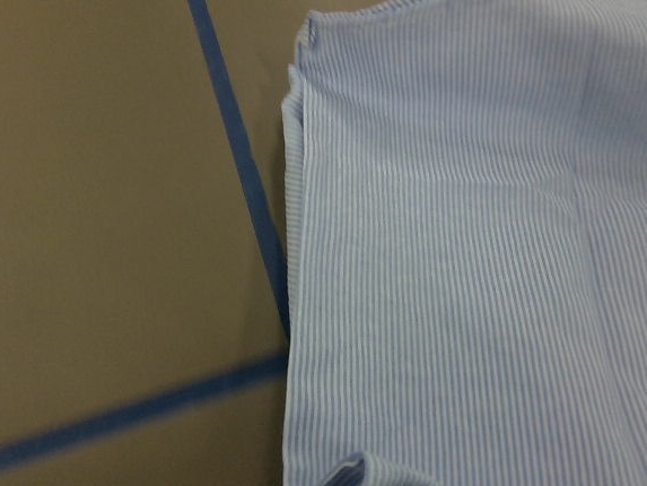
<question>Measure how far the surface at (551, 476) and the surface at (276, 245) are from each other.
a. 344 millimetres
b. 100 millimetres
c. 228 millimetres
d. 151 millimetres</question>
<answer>d.</answer>
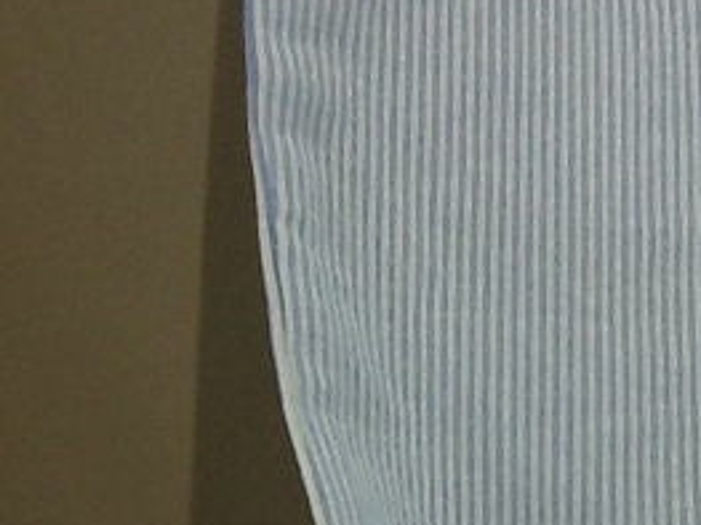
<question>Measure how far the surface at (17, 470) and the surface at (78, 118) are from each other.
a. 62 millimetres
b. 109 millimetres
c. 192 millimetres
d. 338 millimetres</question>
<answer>a.</answer>
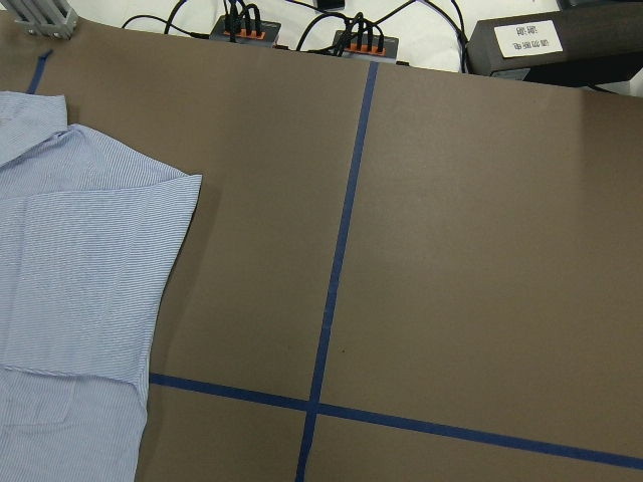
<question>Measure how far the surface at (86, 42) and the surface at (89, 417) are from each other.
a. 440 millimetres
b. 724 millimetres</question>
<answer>a.</answer>
